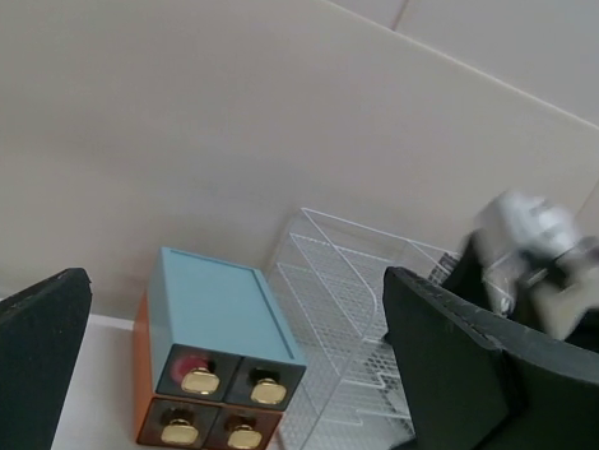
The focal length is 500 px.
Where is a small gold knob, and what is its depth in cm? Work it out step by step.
Position in the image: (202, 383)
Endpoints: (182, 381), (218, 381)
Apparent size = 218 - 182 = 36 px
Real size: about 3.8 cm
Depth = focal length * real size / apparent size = 500 * 3.8 / 36 = 52.8 cm
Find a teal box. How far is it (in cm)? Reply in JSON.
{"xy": [221, 341], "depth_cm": 55.7}
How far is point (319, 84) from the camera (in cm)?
73.8
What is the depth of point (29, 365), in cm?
11.0
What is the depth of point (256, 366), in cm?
55.5
